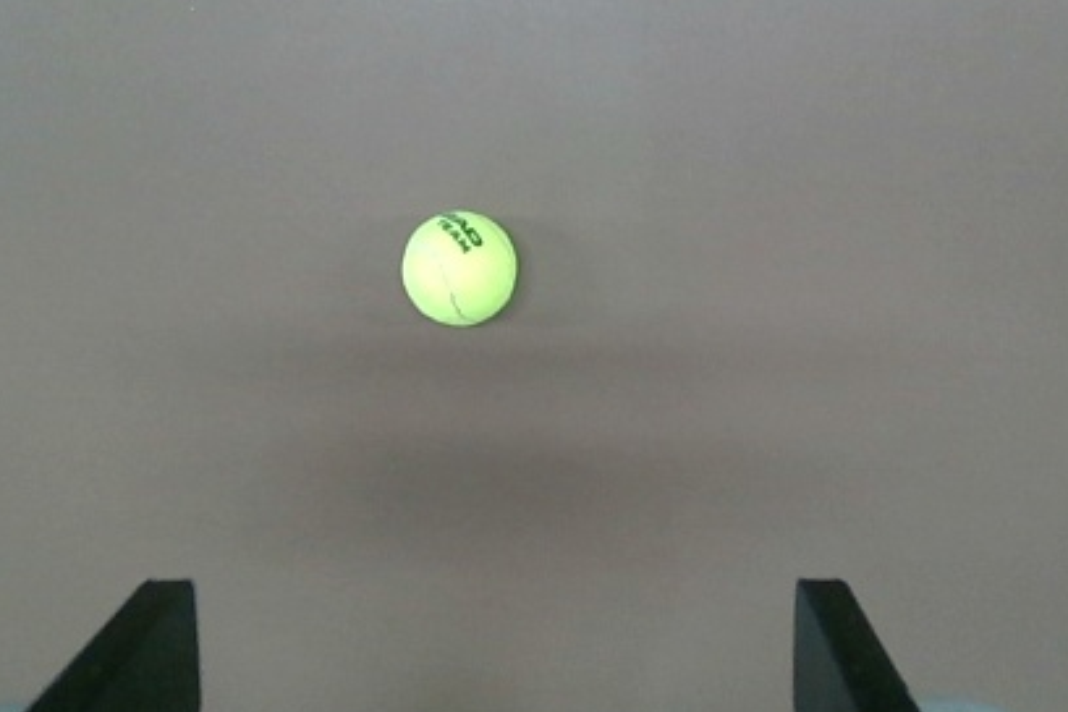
(1) need width of the tennis ball located at <459, 255>
Solution: 6.4 cm
